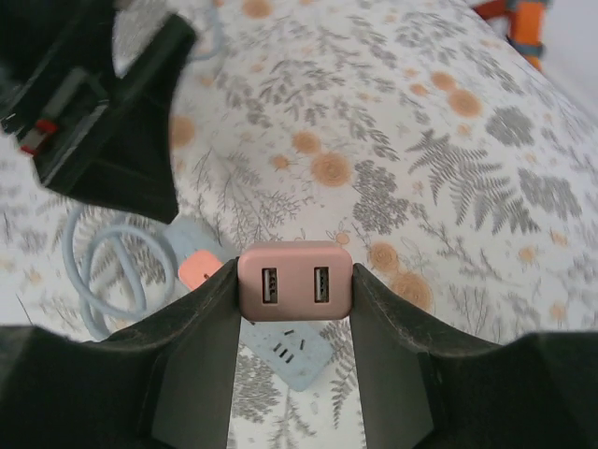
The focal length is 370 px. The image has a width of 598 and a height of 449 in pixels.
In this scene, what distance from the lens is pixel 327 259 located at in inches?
5.17

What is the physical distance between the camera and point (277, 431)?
0.28m

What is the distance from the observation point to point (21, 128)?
0.17 m

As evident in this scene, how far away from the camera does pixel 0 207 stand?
0.34 m

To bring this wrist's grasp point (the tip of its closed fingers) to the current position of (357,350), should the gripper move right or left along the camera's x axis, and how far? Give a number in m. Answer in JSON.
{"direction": "right", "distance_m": 0.021}

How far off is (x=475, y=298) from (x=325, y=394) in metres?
0.16

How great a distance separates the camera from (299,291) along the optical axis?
0.13 meters

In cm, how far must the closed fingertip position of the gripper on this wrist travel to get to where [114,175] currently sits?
11.6

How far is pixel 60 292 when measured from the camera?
31.4 cm

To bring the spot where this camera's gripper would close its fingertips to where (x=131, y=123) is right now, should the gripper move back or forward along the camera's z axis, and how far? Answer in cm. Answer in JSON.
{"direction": "forward", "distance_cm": 3.4}

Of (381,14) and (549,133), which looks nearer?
(549,133)

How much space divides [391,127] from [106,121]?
322mm

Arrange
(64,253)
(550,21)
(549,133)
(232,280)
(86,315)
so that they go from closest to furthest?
(232,280) < (64,253) < (86,315) < (549,133) < (550,21)

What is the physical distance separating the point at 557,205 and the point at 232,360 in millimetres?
407

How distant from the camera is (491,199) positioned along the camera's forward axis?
0.39m

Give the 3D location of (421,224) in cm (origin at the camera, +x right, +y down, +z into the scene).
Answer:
(12.1, 0.2, 36.8)

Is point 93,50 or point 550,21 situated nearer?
point 93,50

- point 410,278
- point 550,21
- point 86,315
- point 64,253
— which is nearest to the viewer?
point 64,253

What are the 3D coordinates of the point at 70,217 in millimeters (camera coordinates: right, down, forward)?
(-177, -4, 280)

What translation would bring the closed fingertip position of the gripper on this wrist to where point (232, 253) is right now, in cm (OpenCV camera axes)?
(-6.2, 0.9, 19.2)

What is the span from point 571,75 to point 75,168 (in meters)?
0.57

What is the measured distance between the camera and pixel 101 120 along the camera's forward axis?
16.2 cm

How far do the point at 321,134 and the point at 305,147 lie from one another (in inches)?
1.04

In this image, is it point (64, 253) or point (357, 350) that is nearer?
point (357, 350)

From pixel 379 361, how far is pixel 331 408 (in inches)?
9.24

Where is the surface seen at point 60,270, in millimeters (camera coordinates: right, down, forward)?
(-213, 42, 322)

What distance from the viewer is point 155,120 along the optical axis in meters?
0.19
